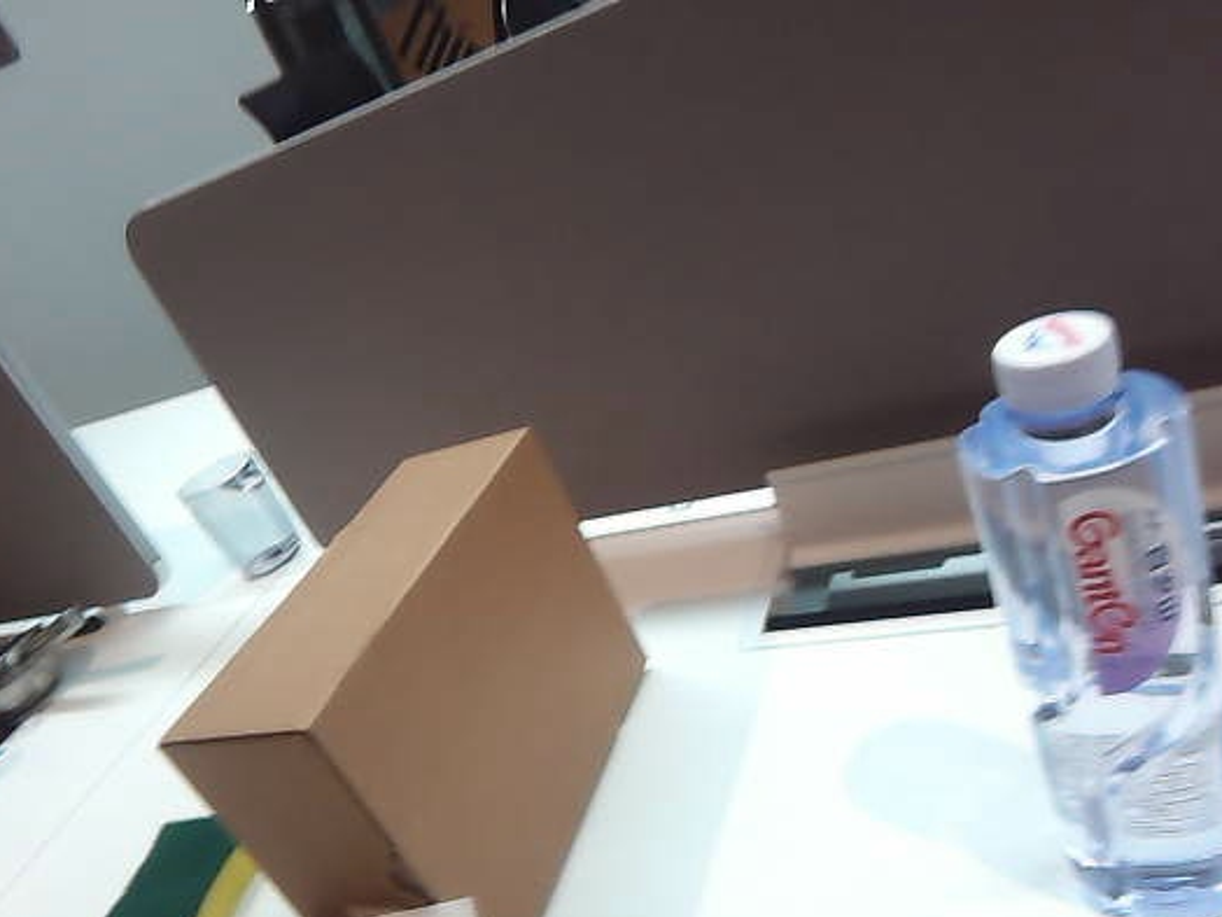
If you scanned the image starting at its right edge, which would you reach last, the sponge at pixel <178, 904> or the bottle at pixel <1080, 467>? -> the sponge
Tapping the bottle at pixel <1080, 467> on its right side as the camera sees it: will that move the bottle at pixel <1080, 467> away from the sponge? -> no
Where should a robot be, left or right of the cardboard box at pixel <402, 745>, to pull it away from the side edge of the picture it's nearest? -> right
